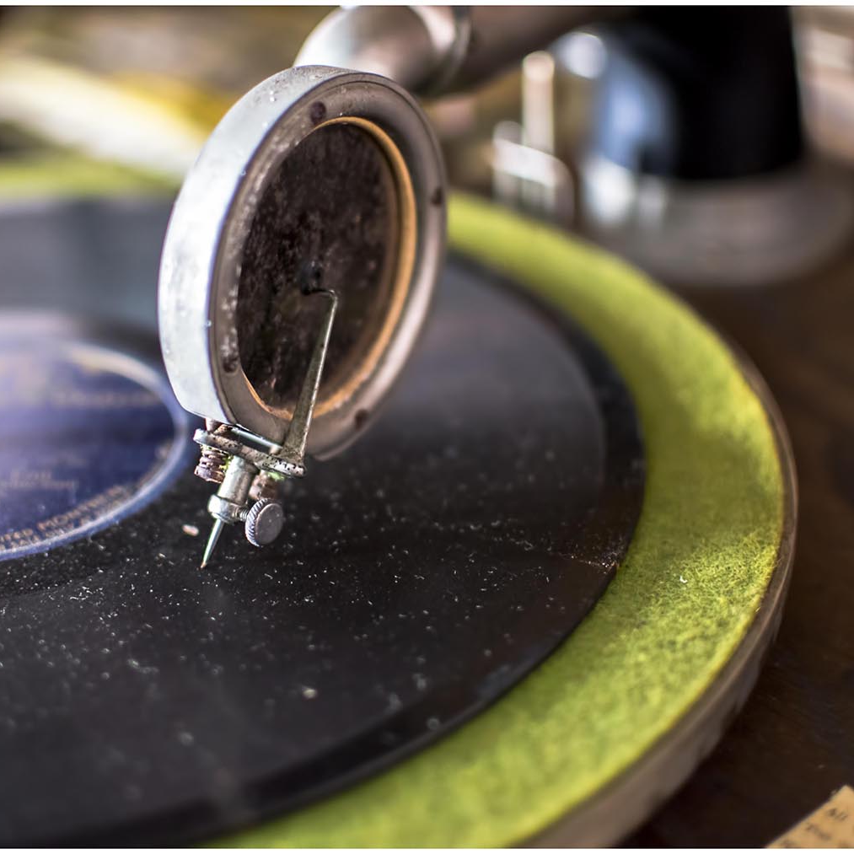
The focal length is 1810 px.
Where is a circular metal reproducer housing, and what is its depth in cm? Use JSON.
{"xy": [304, 239], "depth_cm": 27.8}
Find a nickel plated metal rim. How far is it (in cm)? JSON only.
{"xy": [228, 232], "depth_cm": 25.0}
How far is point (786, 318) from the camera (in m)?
0.38
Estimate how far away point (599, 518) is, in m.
0.29
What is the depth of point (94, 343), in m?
0.36
